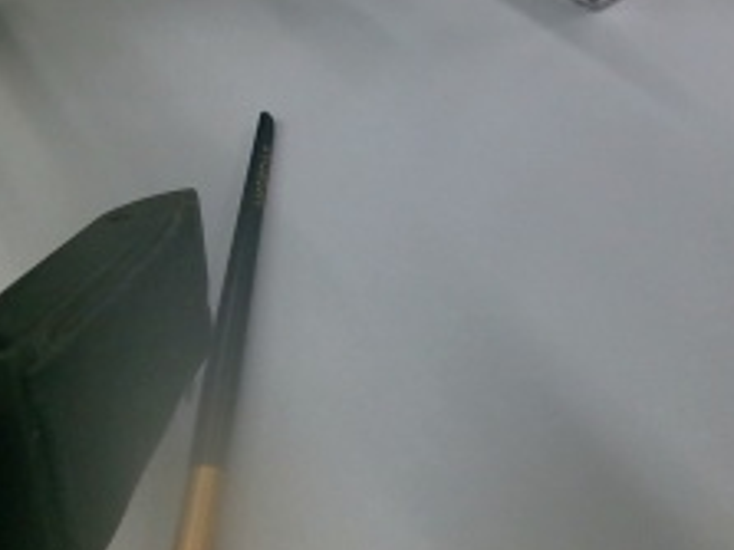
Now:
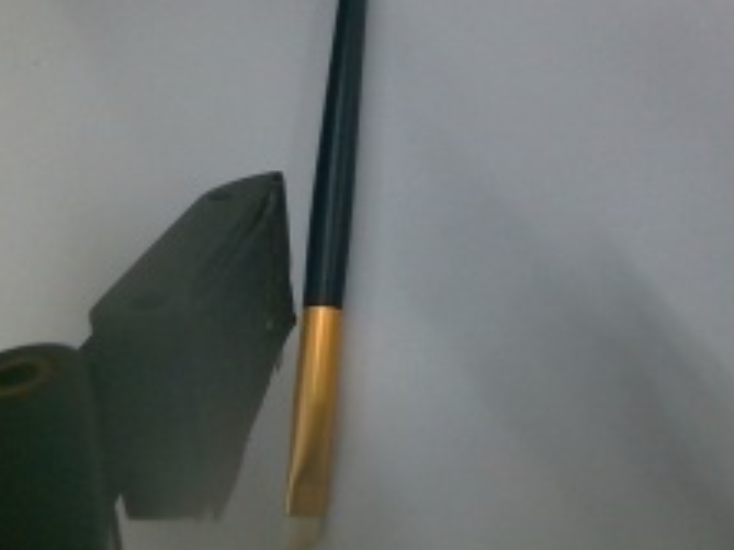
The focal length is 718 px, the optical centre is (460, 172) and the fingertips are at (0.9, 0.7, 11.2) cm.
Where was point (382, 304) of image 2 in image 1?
[279, 441]
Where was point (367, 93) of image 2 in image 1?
[261, 276]
